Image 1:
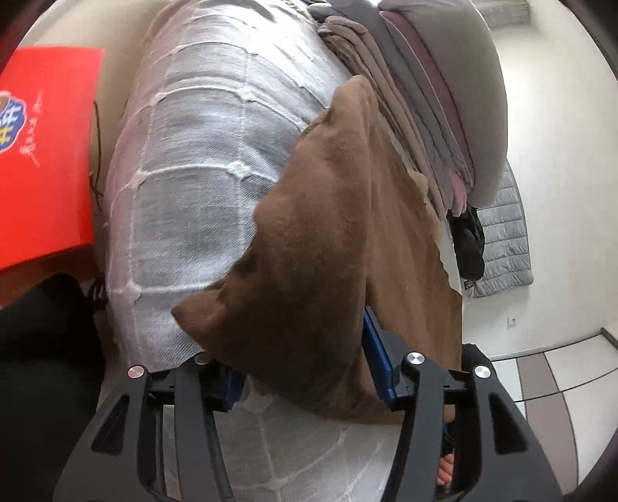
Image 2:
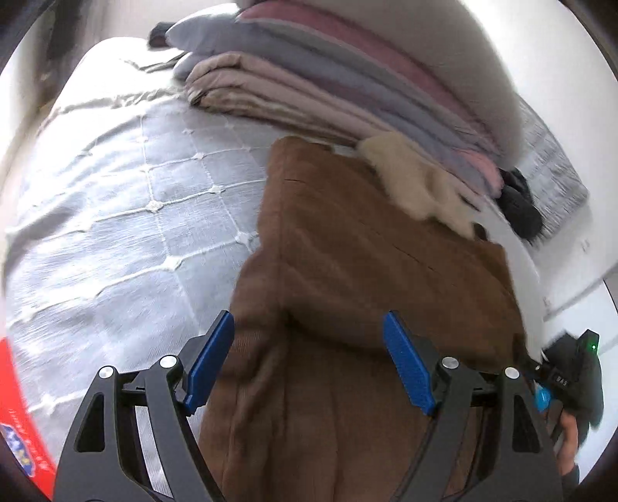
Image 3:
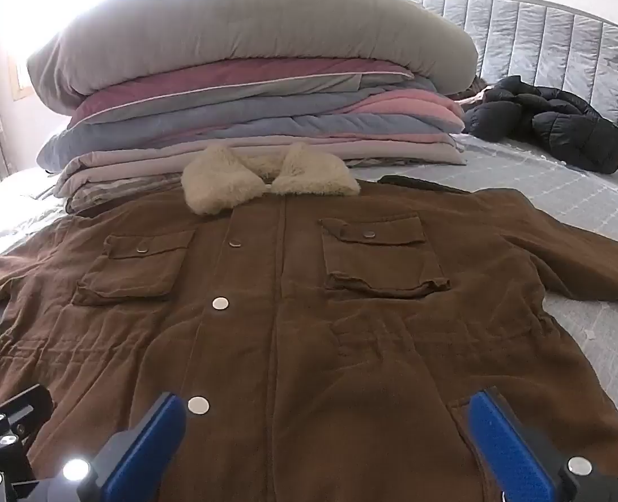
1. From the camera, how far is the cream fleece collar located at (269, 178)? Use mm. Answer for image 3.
542 mm.
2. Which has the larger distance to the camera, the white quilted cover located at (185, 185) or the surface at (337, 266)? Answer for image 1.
The white quilted cover located at (185, 185).
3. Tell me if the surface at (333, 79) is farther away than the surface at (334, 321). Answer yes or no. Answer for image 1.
Yes.
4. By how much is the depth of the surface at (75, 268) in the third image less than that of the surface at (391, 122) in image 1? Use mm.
244 mm.
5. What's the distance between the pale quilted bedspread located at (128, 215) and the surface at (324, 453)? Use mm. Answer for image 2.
277 mm.
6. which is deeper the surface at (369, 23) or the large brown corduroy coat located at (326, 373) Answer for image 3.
The surface at (369, 23).
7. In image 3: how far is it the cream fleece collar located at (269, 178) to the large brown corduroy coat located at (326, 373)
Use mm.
382 mm.
